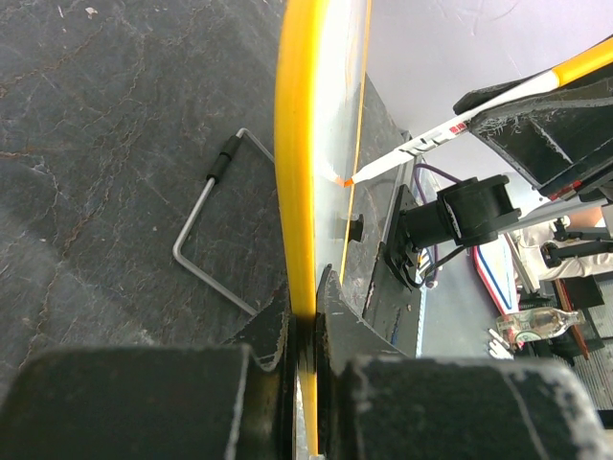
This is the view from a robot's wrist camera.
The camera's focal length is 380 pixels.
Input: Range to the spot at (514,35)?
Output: 64.0 centimeters
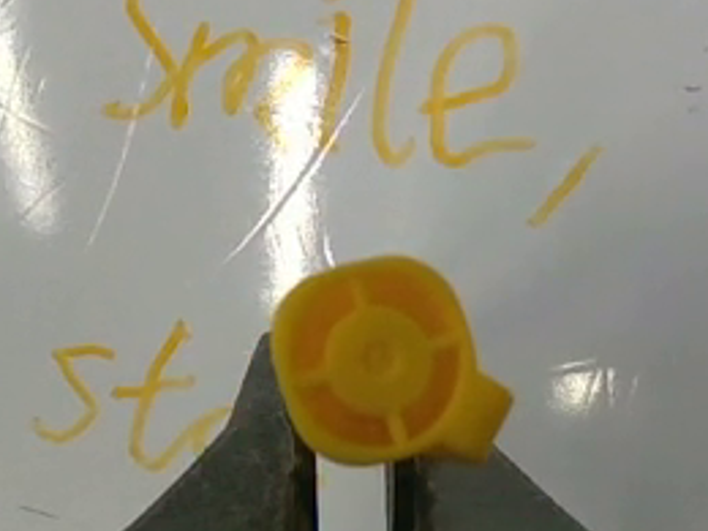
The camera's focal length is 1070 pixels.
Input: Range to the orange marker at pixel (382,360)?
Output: 9.4 centimeters
